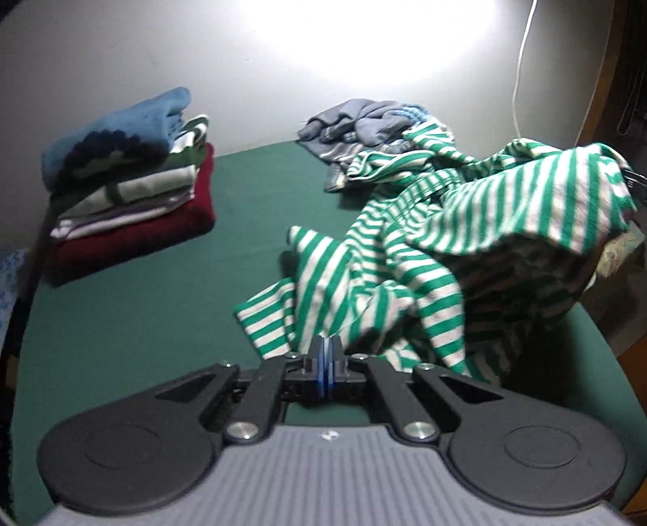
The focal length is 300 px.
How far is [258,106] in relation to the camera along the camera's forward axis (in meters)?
0.49

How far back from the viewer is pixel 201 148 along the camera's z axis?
1.400 ft

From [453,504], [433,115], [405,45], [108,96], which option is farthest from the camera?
[433,115]

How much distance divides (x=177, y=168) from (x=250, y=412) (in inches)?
13.34

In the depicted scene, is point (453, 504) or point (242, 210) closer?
point (453, 504)

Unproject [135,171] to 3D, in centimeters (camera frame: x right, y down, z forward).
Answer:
(-24.3, -11.8, 29.7)

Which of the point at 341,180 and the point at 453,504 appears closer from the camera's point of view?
the point at 453,504

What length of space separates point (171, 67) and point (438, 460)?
581mm

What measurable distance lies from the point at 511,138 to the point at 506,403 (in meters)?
0.97

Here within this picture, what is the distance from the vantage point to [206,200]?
0.38 metres

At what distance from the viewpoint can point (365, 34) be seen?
0.45 meters

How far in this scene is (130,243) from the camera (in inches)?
13.26

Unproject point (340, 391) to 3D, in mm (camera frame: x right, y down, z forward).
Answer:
(2, 43, 100)

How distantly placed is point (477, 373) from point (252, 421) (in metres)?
0.23

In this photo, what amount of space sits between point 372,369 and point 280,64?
0.54m

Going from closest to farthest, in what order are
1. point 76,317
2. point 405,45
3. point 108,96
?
1. point 76,317
2. point 108,96
3. point 405,45

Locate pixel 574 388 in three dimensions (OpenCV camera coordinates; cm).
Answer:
(26.9, 13.4, 23.6)

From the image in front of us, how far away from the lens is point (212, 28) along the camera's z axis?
1.157 ft

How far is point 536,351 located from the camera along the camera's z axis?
0.27 m

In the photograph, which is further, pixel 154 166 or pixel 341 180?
pixel 341 180

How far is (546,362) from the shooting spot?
10.25 inches

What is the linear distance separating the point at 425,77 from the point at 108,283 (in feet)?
2.34

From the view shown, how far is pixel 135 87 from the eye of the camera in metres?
0.37
